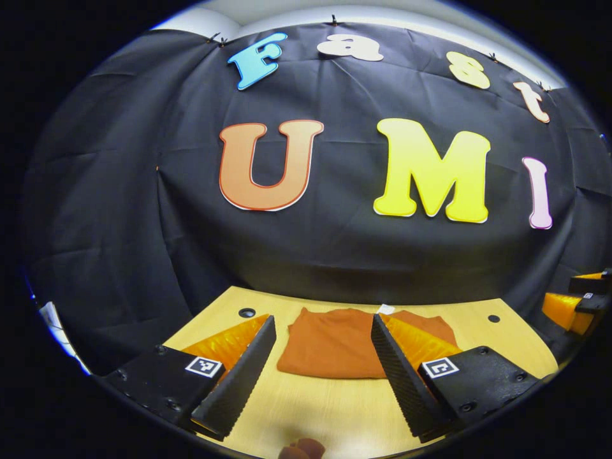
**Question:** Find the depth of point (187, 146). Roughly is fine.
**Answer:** Approximately 49 cm.

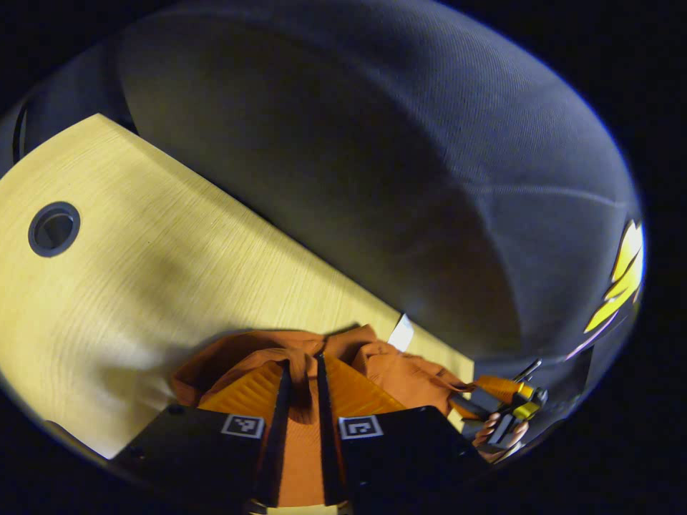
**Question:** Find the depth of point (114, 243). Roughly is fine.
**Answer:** Approximately 10 cm.

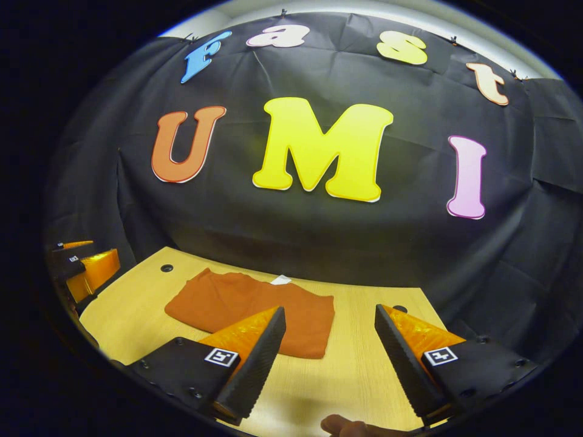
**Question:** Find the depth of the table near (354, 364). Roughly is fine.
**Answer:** Approximately 30 cm.

